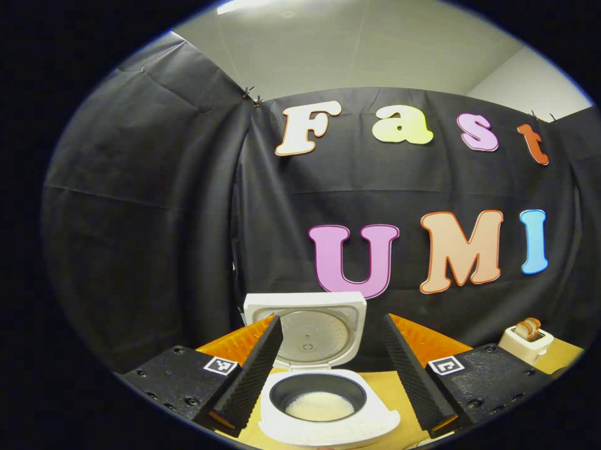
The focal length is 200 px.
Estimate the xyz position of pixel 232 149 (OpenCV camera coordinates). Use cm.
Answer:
(-30.0, -35.9, 76.7)

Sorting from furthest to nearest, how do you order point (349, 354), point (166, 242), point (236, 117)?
point (236, 117), point (166, 242), point (349, 354)

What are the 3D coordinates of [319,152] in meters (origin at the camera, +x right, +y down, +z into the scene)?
(0.070, -0.341, 0.773)

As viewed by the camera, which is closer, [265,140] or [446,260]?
[446,260]

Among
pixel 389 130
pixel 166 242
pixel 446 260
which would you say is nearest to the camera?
pixel 166 242

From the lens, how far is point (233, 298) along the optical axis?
712mm

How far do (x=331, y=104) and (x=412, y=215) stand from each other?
68.8cm

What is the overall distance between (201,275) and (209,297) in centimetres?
9.3

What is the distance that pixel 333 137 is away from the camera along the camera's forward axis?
0.757 m

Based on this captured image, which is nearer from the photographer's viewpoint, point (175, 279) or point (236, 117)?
point (175, 279)

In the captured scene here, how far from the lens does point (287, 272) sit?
0.749 m

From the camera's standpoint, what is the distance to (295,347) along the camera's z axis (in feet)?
1.204

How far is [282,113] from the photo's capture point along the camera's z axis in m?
0.860

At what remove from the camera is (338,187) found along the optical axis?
28.60 inches

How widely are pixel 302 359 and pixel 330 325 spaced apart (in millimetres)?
144

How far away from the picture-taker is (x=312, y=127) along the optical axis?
31.32 inches

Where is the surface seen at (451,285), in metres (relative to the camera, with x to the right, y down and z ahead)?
(0.526, 0.249, 0.534)

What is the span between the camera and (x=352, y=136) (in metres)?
0.729

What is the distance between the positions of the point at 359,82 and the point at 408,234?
939 millimetres

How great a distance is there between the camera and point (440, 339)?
7.9 cm

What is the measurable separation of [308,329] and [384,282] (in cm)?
39.1

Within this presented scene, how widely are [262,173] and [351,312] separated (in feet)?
2.269

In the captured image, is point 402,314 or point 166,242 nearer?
point 166,242
